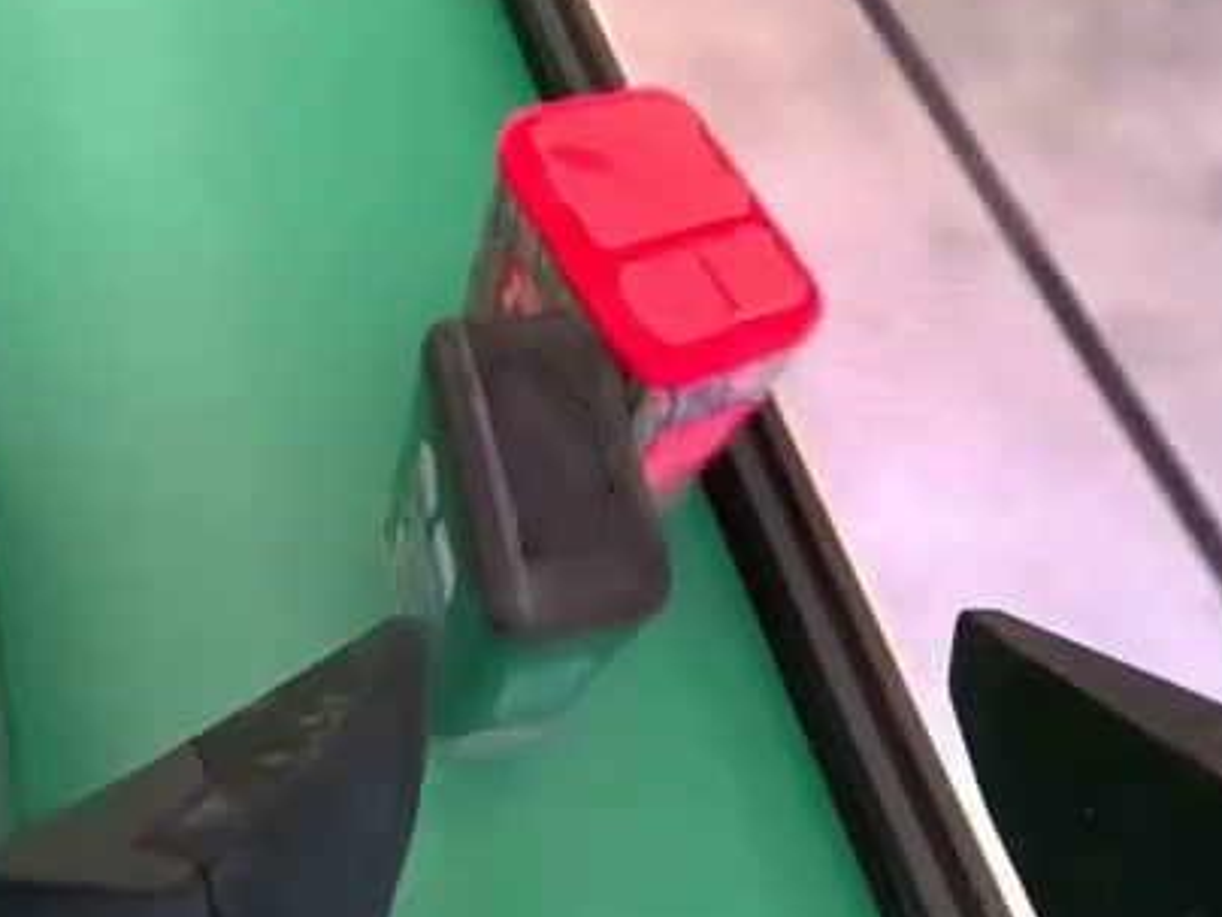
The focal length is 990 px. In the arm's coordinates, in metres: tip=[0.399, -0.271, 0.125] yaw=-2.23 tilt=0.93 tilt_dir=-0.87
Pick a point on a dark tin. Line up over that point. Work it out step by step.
Dark tin: pixel (527, 506)
Where the gripper would land: (477, 877)
Error right in the picture ~ -0.010 m (measured parallel to the ground, though from here the point appears right of the landing spot)
Error up in the picture ~ 0.041 m
Picture right, in the arm's axes = (cos(yaw), sin(yaw)) = (cos(-2.23), sin(-2.23)) = (-0.612, -0.790)
Picture up, in the arm's axes = (-sin(yaw), cos(yaw)) = (0.790, -0.612)
Move = error right * picture right + error up * picture up = -0.010 * (-0.612, -0.790) + 0.041 * (0.790, -0.612) = (0.039, -0.017) m
Target = tip + move = (0.399, -0.271) + (0.039, -0.017) = (0.438, -0.288) m
Distance to move = sqrt(0.039**2 + (-0.017)**2) = 0.043 m
Lined up already (within 0.02 m)? 0.043 >= 0.02, so no
